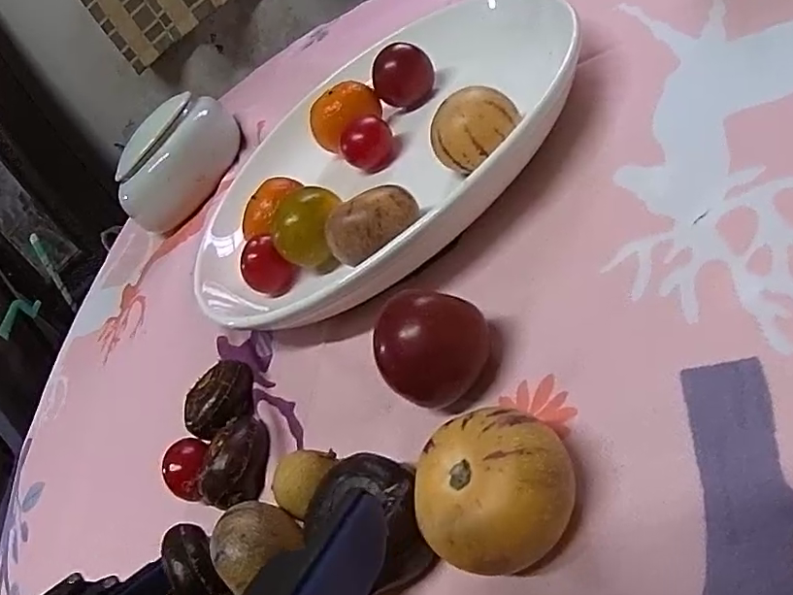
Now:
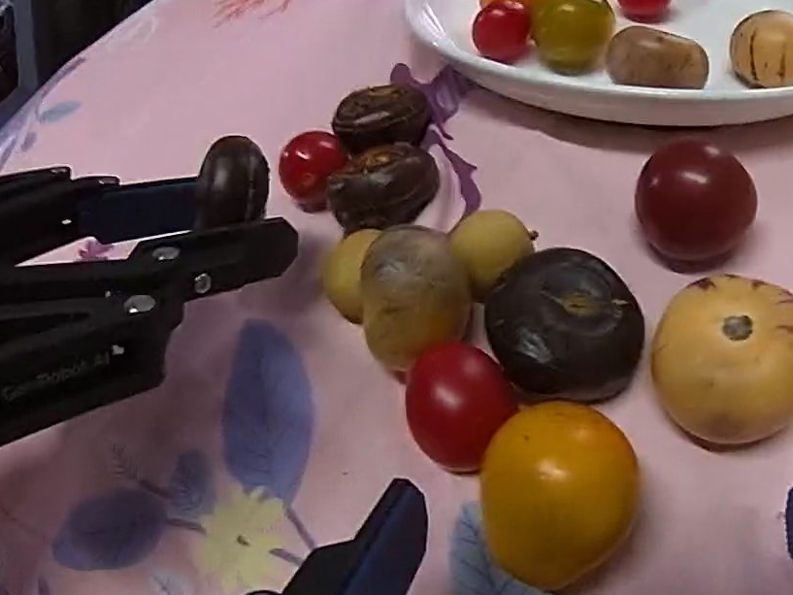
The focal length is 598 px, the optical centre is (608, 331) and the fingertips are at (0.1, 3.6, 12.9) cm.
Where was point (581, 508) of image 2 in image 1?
out of view
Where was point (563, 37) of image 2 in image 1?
[304, 245]
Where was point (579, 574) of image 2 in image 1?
out of view
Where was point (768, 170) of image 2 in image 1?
[513, 252]
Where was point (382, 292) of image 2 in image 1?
[229, 574]
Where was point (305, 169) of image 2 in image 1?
[181, 478]
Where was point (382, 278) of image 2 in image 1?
[222, 564]
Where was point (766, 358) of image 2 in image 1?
[487, 494]
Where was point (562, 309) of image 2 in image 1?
[350, 520]
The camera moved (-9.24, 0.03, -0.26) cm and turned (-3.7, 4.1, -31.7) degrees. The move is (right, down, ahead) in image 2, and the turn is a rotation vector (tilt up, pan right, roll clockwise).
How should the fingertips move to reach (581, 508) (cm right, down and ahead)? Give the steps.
Match in image 1: out of view, so can't triangulate
Depth ≈ 12.0 cm
Right of the camera ≈ -0.6 cm
Down from the camera ≈ 3.7 cm
Offset = (right, down, depth) - fingertips = (-0.6, 3.7, 12.0) - (0.1, 3.6, 12.9) = (-0.7, 0.1, -0.9) cm
Would the fingertips close on that exact spot? yes
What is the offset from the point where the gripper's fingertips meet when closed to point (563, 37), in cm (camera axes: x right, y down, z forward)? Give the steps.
Match in image 1: (304, 245)
Lens distortion: too large to triangulate
Depth ≈ 23.8 cm
Right of the camera ≈ -2.0 cm
Down from the camera ≈ -12.8 cm
Offset = (right, down, depth) - fingertips = (-2.0, -12.8, 23.8) - (0.1, 3.6, 12.9) = (-2.1, -16.4, 10.9) cm
Would the fingertips close on that exact spot? no
